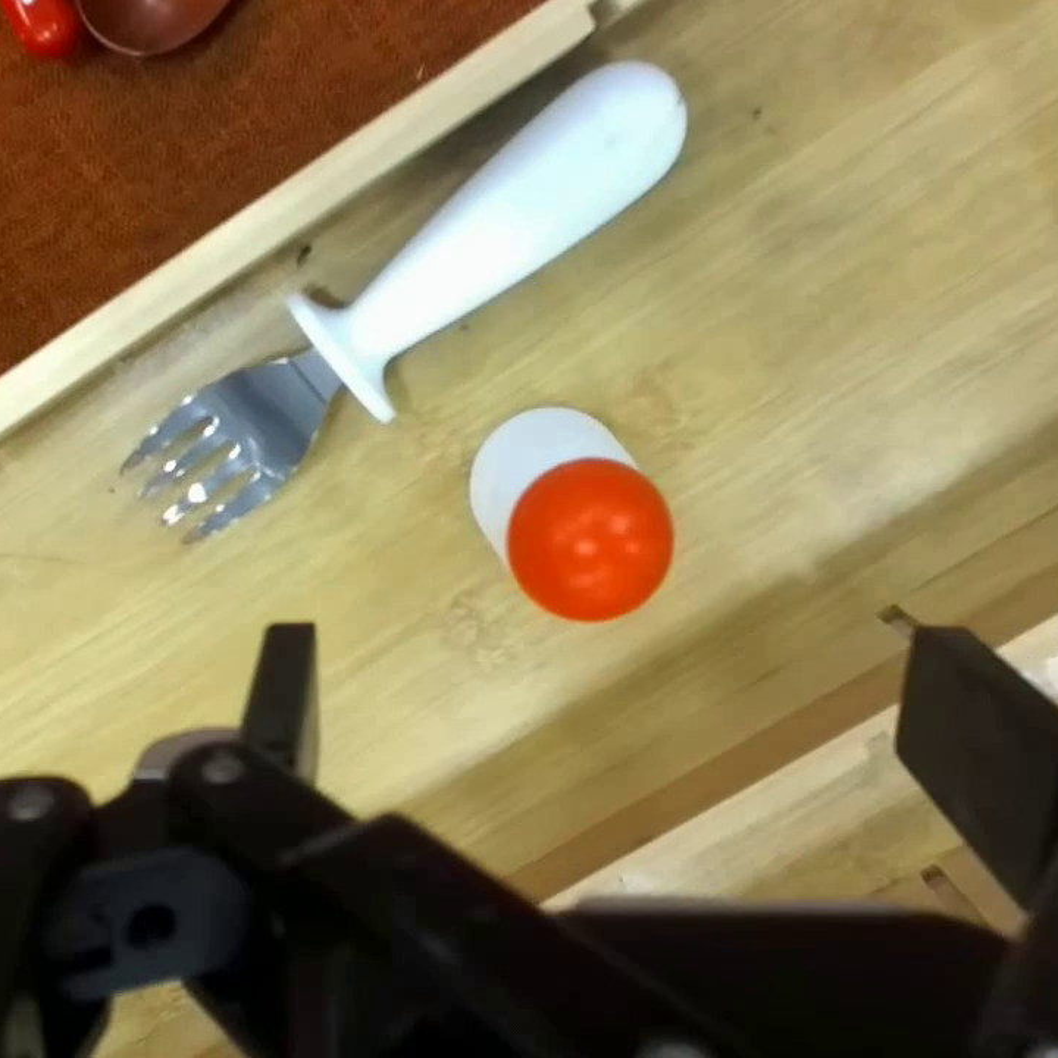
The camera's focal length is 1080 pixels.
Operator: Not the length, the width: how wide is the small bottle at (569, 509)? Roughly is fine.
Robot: 3 cm
